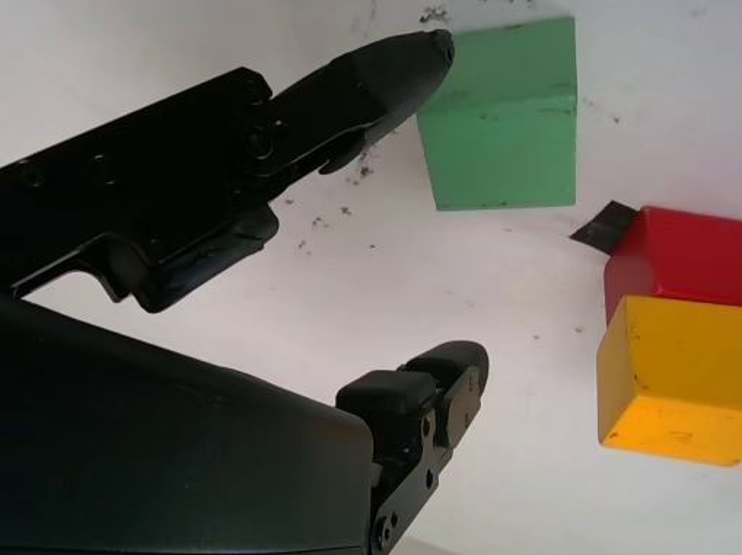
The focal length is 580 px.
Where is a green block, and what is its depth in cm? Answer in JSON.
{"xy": [496, 127], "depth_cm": 17.8}
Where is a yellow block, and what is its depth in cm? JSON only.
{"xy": [687, 367], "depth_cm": 19.9}
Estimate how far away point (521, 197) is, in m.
0.198
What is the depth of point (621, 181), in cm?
24.0
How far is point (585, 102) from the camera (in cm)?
21.6
